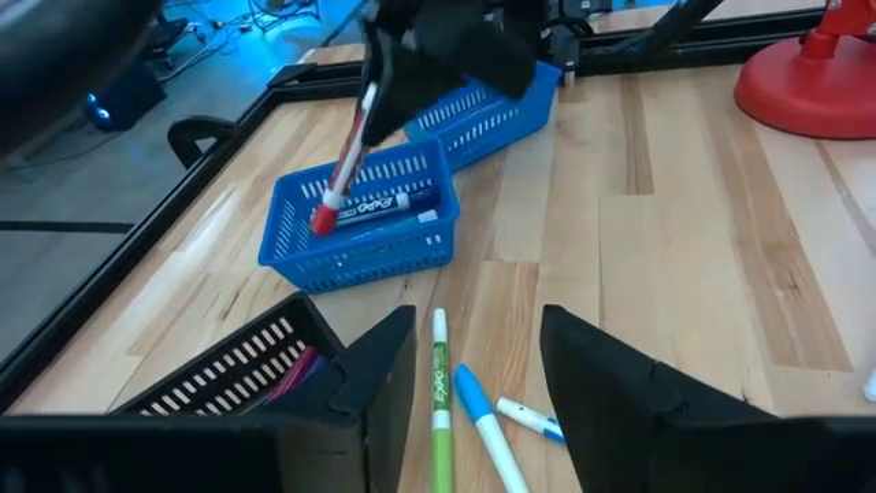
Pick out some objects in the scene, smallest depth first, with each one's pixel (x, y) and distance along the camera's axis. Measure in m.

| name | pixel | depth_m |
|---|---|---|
| green marker | [442, 452] | 0.249 |
| blue marker | [544, 425] | 0.250 |
| blue marker | [472, 399] | 0.266 |
| blue plastic basket | [342, 258] | 0.332 |
| red round base | [784, 86] | 0.390 |
| purple marker | [381, 207] | 0.406 |

